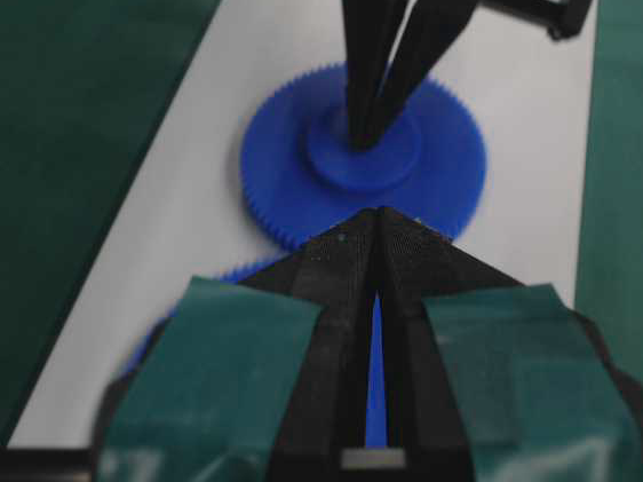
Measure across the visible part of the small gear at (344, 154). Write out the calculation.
Actual span ≈ 12.2 cm
Edge pixels: (241, 162), (484, 145)
Apparent span = √((484 − 241)² + (162 − 145)²) = 244 px
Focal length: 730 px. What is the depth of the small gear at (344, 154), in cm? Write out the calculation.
Distance from the camera = focal length × actual span ÷ apparent span = 730 × 12.2 ÷ 244 = 36.5 cm
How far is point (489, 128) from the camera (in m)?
0.384
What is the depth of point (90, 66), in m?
0.417
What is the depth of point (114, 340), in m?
0.319
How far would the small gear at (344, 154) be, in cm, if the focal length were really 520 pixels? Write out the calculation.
Distance from the camera = focal length × actual span ÷ apparent span = 520 × 12.2 ÷ 244 = 26.0 cm
